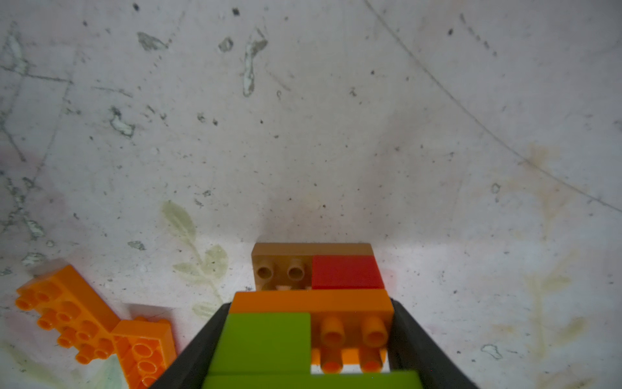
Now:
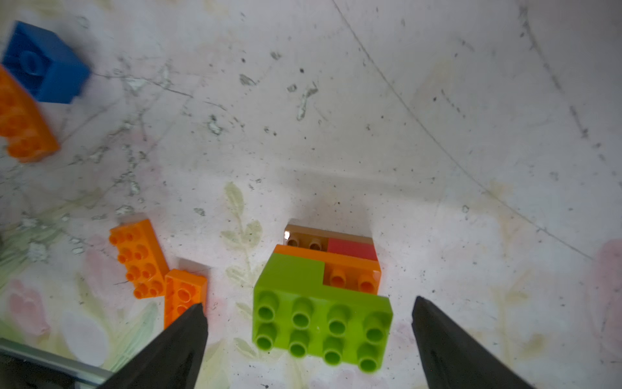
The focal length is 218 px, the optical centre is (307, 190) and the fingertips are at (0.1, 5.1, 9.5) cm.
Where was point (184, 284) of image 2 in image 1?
[139, 339]
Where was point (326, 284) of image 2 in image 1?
[317, 346]
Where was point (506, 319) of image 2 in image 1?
[542, 307]
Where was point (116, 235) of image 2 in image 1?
[25, 298]
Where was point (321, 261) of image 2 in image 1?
[305, 312]
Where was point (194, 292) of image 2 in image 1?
[156, 344]
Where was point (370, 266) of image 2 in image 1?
[376, 305]
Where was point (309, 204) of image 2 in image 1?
[284, 214]
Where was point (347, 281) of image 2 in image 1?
[347, 334]
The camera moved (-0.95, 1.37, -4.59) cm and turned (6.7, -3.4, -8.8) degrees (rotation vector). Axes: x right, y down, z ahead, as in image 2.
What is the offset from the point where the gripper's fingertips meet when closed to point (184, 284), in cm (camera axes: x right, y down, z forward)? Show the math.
Match in image 1: (139, 339)
Lens distortion: small
Corrected for the turn = (139, 339) rotated by (-6.7, 3.4, 8.8) degrees = (123, 342)
Disparity in x = 123 - 184 = -61 px
Pixels from centre = 123 - 307 = -184 px
Depth = (focal length * move right - pixels from centre * move ahead) / disparity = (218 * (-0.95) - (-184) * (-4.59)) / (-61) = (-207.1 - 844.56) / (-61) = -1051.66 / (-61) = 17.2 cm
Right of the camera: about -9.7 cm
Down from the camera: about 7.0 cm
From the fingertips = (right, down, depth) - fingertips = (-9.7, 7.0, 17.2) - (0.1, 5.1, 9.5) = (-9.8, 1.9, 7.7) cm
Between the fingers? no
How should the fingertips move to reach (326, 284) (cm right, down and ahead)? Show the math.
Match in image 1: (317, 346)
Lens distortion: small
Corrected for the turn = (317, 346) rotated by (-6.7, 3.4, 8.8) degrees = (303, 389)
Disparity in y = 389 - 284 = 105 px
Pixels from centre = 389 - 190 = 199 px
Depth = (focal length * move down - pixels from centre * move ahead) / disparity = (218 * 1.37 - 199 * (-4.59)) / 105 = (298.66 - (-913.41)) / 105 = 1212.07 / 105 = 11.5 cm
Right of the camera: about 1.0 cm
Down from the camera: about 4.6 cm
From the fingertips = (right, down, depth) - fingertips = (1.0, 4.6, 11.5) - (0.1, 5.1, 9.5) = (0.9, -0.5, 2.0) cm
Between the fingers? no
